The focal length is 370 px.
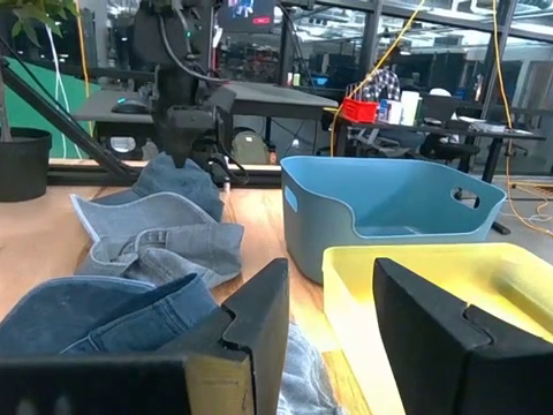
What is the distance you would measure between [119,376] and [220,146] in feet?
2.55

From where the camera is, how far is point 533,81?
435.3cm

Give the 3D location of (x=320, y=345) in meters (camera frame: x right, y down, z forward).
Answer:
(0.043, 0.132, 0.353)

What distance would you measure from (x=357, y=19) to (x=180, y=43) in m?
3.88

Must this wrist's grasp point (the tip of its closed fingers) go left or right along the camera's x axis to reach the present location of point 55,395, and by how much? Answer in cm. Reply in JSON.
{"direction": "left", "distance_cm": 3.9}

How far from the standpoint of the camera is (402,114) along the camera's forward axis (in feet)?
8.98

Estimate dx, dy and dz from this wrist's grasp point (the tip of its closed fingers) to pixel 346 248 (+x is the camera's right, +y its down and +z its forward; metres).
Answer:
(0.056, 0.025, 0.283)

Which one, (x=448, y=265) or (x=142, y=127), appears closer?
(x=448, y=265)

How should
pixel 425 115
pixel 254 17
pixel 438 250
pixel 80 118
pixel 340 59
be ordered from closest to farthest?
pixel 438 250 → pixel 80 118 → pixel 254 17 → pixel 425 115 → pixel 340 59

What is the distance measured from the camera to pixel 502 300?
43.2 cm

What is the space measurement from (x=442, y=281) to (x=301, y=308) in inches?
7.01

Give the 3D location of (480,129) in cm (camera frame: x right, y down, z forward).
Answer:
(163.6, -62.2, 286.6)

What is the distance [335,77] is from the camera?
3.92 meters

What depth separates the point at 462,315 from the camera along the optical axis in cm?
6.7

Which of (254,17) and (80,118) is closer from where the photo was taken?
(80,118)

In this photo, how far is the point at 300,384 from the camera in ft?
0.75

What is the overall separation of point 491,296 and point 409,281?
43.1 cm

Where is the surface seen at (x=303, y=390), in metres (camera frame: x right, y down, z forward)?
(0.017, 0.113, 0.228)

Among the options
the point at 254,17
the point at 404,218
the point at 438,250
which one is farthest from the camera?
the point at 254,17

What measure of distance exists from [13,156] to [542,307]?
2.496 ft

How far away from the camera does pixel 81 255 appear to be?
48.6 centimetres

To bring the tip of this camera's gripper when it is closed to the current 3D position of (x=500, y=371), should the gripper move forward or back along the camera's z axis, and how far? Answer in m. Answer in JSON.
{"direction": "back", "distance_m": 0.060}

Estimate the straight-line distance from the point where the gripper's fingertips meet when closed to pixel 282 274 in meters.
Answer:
0.02

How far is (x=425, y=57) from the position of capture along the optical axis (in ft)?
13.17

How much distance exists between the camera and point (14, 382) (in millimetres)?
36

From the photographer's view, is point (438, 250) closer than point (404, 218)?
Yes

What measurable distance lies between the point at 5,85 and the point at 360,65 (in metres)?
3.73
